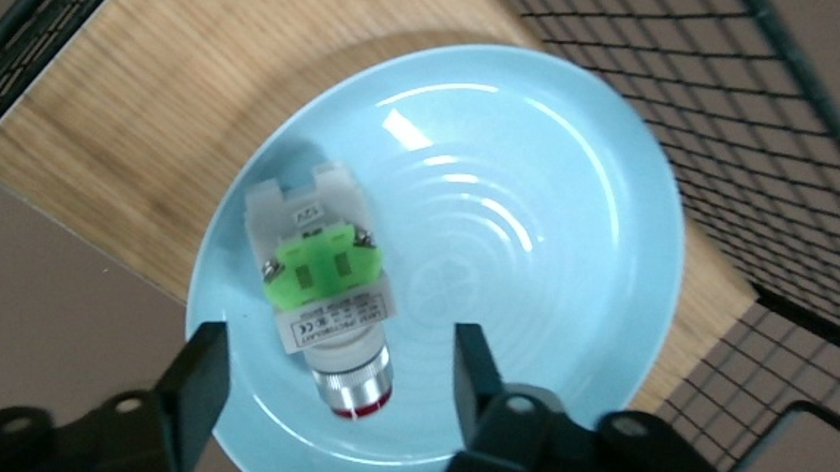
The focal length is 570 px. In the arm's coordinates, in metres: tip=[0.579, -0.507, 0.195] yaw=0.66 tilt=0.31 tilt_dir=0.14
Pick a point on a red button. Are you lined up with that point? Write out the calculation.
Red button: at (320, 286)
Going straight down, the gripper lands at: (335, 357)
Offset right in the picture ≈ -0.004 m
Offset up in the picture ≈ 0.023 m
Picture right, in the arm's axes = (cos(yaw), sin(yaw)) = (cos(0.66), sin(0.66)) = (0.790, 0.613)
Picture up, in the arm's axes = (-sin(yaw), cos(yaw)) = (-0.613, 0.790)
Move = offset right × picture right + offset up × picture up = -0.004 × (0.790, 0.613) + 0.023 × (-0.613, 0.790) = (-0.017, 0.016) m
New position = tip + move = (0.579, -0.507) + (-0.017, 0.016) = (0.562, -0.491) m
Length of the move = √((-0.017)² + 0.016²) = 0.023 m
Lined up (within 0.02 m)? 0.023 ≥ 0.02, so no
